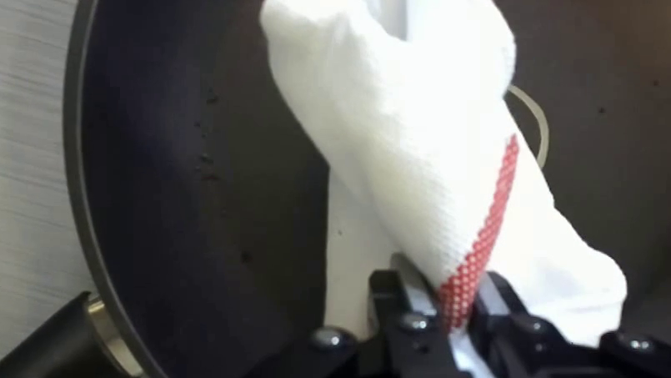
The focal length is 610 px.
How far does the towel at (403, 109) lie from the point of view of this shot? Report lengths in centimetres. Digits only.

14.5

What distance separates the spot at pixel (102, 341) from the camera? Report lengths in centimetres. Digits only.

23.5

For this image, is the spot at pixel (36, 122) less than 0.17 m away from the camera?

no

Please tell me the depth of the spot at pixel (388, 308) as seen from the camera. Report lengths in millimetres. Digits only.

147

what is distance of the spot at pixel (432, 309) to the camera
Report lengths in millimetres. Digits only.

136

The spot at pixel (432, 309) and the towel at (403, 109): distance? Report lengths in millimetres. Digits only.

47

